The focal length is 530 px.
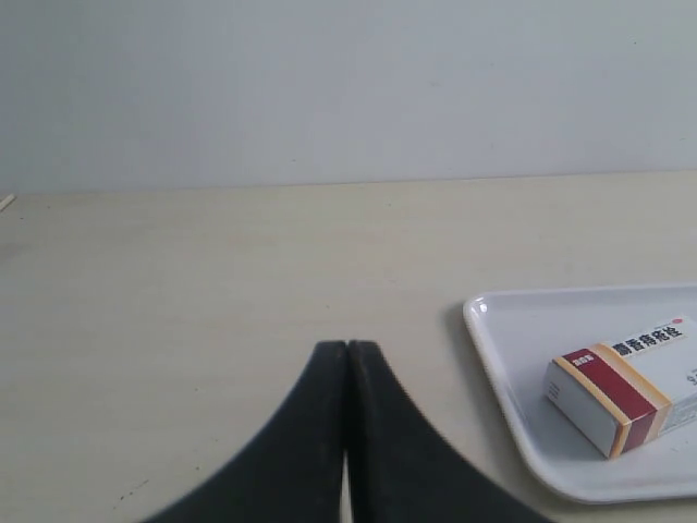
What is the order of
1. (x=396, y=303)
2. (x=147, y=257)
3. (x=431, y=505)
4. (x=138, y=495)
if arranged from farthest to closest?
(x=147, y=257) > (x=396, y=303) > (x=138, y=495) > (x=431, y=505)

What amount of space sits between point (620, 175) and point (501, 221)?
22.2cm

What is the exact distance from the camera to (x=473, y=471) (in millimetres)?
71

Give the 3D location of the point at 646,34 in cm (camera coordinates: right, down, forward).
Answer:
(34.0, -23.0, 61.3)

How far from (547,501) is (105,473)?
25.3 centimetres

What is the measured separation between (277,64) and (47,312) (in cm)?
33.7

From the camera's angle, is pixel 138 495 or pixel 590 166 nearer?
pixel 138 495

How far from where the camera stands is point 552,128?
0.667 metres

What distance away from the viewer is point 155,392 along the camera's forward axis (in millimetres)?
372

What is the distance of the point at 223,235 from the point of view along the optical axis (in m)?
0.566

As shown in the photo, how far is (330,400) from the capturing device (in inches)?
3.50

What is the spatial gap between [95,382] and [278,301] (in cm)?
15.1

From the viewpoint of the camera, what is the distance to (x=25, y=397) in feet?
1.215

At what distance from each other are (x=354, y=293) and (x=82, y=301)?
235 millimetres

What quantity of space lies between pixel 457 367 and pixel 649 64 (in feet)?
1.544

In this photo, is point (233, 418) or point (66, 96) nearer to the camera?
point (233, 418)

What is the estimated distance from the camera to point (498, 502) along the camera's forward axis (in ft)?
0.204

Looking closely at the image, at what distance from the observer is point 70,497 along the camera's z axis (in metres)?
0.304

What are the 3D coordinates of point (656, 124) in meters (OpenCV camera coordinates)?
(0.387, -0.141, 0.676)

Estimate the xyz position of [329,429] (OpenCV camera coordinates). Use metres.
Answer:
(-0.003, 0.029, 0.081)

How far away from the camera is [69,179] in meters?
0.646

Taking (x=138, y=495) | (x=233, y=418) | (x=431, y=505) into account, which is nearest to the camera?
(x=431, y=505)

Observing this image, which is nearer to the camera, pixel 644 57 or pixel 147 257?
pixel 147 257
